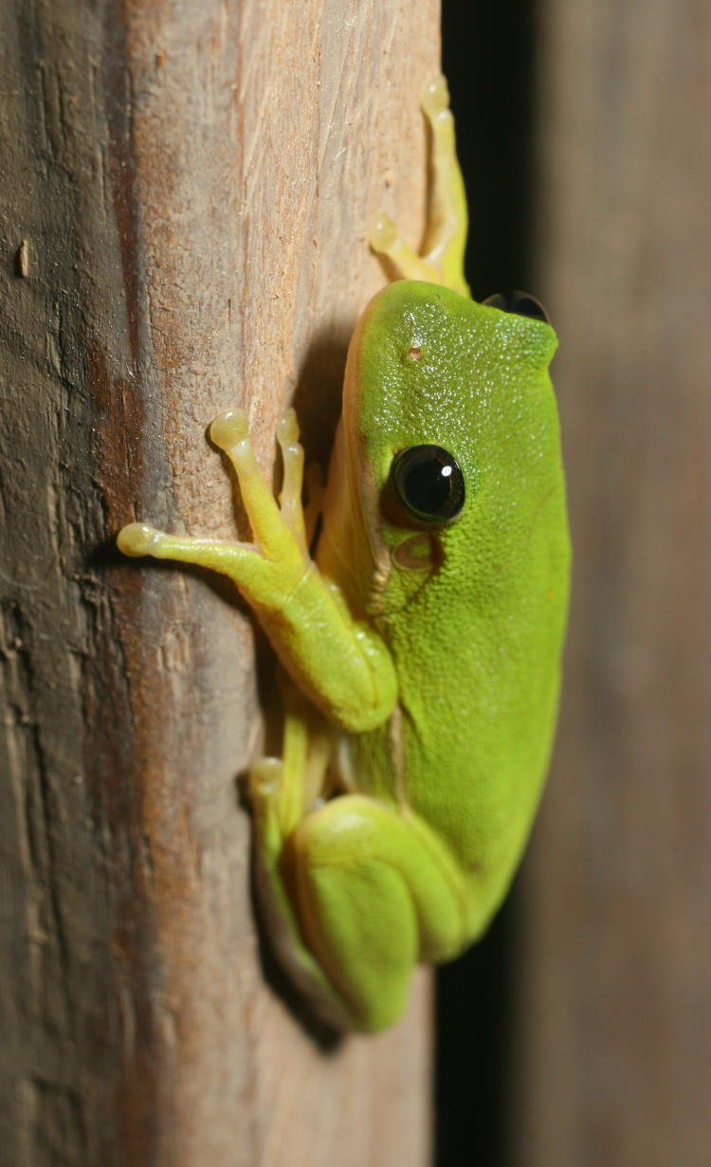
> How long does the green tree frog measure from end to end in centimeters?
6.0 cm.
